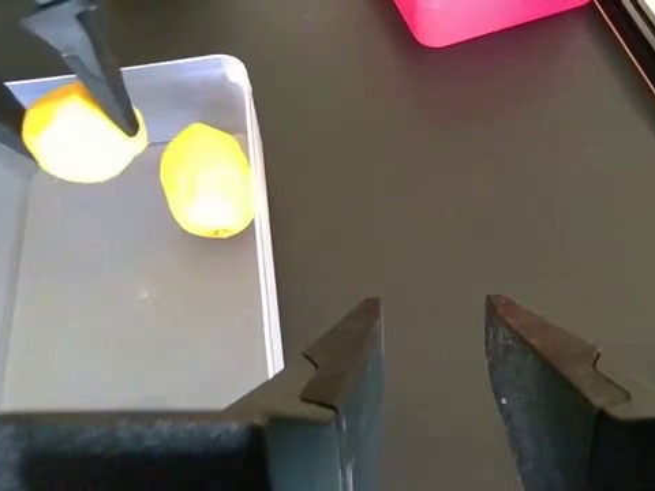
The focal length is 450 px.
Measured sideways from the fingers, the position of the yellow lemon at pixel column 82, row 150 is 170 millimeters to the left.
The up/down move of the end effector in its own frame that lines it up with the yellow lemon at pixel column 82, row 150 is 21 millimeters up.
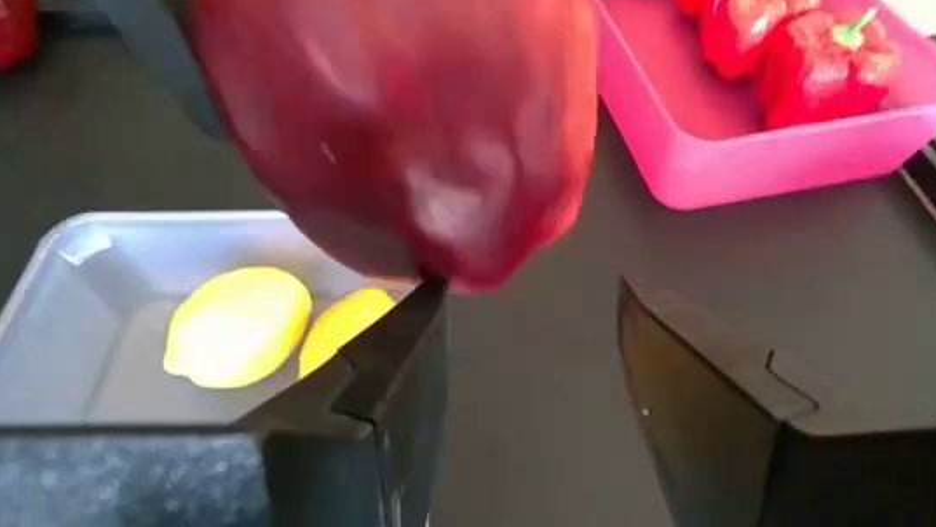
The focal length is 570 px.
Measured sideways from the fingers, the position of the lemon at pixel column 239, row 320 is 116 millimeters to the left.
The up/down move of the end effector in its own frame that lines it up with the lemon at pixel column 239, row 320 is 81 millimeters down.
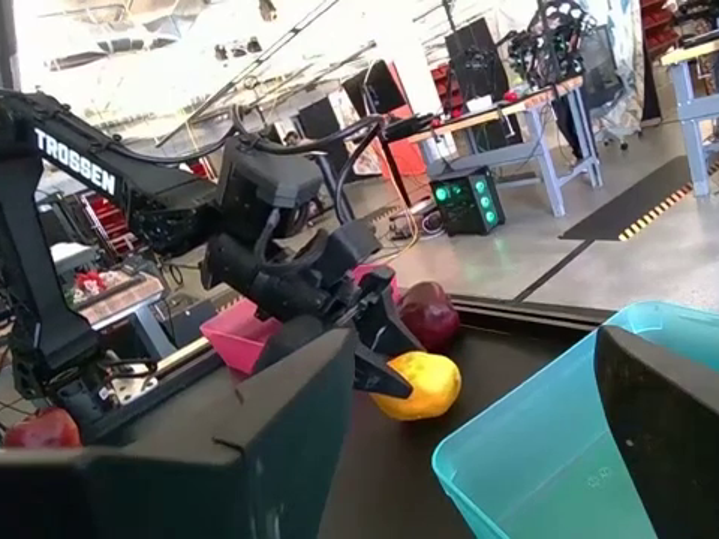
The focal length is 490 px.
Measured sideways from the fingers, the position of the dark red apple at pixel column 429, row 313 is 9 millimeters to the left.
The up/down move of the end effector in its own frame that lines it up with the teal basket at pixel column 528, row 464 is 159 millimeters down.
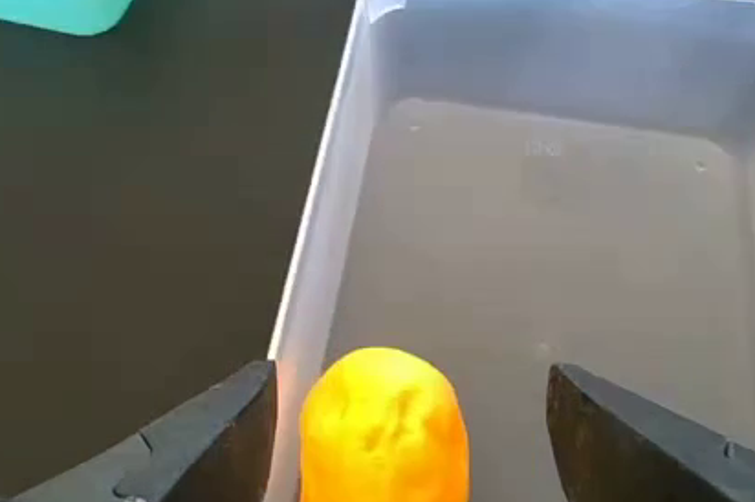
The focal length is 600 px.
Measured sideways from the fingers, the position of the yellow lemon is 3 millimeters to the left.
The up/down move of the end effector in its own frame that lines it up with the yellow lemon is 45 millimeters down.
